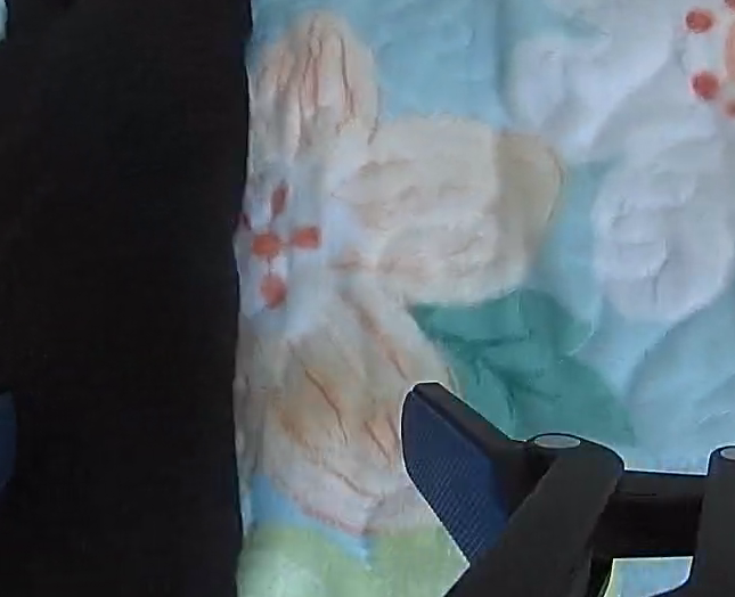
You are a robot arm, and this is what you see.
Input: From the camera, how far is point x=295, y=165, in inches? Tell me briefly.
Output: The estimated depth of point x=295, y=165 from the camera is 8.9 inches.
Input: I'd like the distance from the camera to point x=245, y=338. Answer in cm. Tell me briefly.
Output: Point x=245, y=338 has a depth from the camera of 20.8 centimetres.
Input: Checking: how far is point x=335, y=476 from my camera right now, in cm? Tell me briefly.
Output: Looking through the camera, point x=335, y=476 is about 18.7 centimetres away.
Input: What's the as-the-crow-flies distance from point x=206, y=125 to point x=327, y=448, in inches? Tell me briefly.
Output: The segment joining point x=206, y=125 and point x=327, y=448 has a length of 3.9 inches.
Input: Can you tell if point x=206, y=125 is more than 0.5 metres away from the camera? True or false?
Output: false
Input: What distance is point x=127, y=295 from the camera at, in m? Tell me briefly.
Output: Point x=127, y=295 appears at a camera distance of 0.210 metres.
